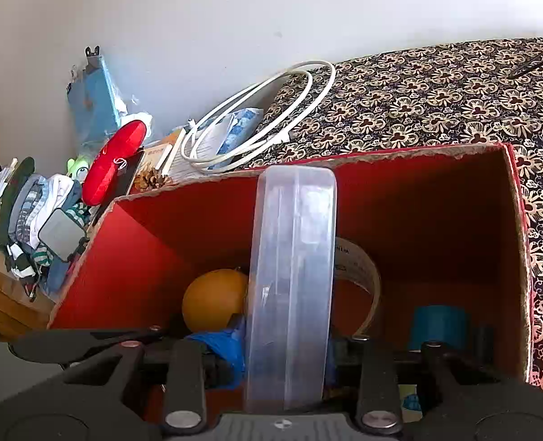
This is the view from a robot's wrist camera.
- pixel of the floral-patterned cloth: (486, 95)
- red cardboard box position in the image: (456, 215)
